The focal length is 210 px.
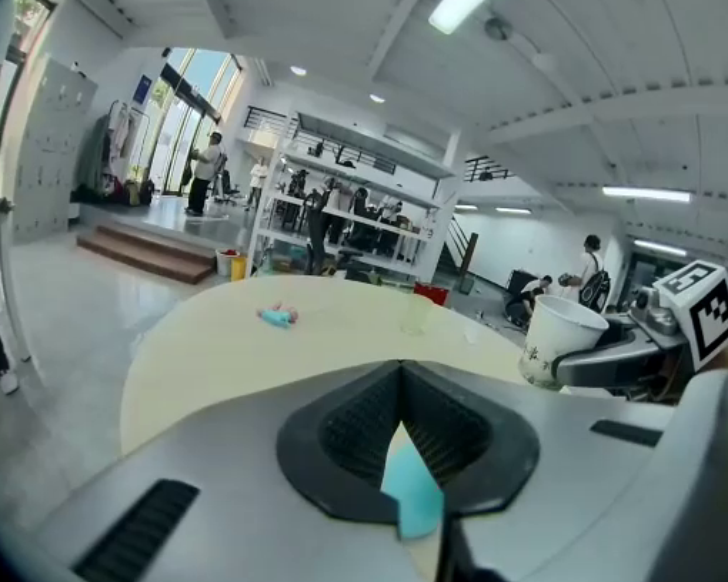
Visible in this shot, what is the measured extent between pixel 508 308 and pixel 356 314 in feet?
13.601

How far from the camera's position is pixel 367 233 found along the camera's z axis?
118.35 inches

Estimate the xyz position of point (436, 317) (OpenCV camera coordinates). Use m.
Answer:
(0.271, 0.105, 0.790)

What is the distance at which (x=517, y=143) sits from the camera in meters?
2.266

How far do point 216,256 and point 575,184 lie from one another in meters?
5.651

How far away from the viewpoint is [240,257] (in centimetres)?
222.9

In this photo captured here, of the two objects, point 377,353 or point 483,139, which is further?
point 483,139

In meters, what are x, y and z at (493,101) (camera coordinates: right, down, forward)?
(1.482, -2.225, 1.658)

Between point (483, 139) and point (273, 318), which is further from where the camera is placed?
point (483, 139)

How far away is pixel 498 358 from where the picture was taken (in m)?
0.564

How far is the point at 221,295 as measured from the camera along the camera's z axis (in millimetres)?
507

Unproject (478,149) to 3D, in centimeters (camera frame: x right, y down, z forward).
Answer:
(174.4, -218.1, 256.8)

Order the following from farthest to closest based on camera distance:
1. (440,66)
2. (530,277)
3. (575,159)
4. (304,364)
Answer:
1. (530,277)
2. (575,159)
3. (440,66)
4. (304,364)

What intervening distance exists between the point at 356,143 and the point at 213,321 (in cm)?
244.1

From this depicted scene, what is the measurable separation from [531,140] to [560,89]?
123.0 centimetres

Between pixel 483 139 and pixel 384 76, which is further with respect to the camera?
pixel 483 139

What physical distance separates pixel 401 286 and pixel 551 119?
104.22 inches

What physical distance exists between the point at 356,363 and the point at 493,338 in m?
0.553

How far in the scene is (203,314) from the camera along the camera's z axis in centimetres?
41.4

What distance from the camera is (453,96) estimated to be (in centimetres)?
186.9

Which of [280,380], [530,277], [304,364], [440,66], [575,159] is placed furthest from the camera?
[530,277]

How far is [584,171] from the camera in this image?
195.5 centimetres

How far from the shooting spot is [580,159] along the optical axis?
69.32 inches
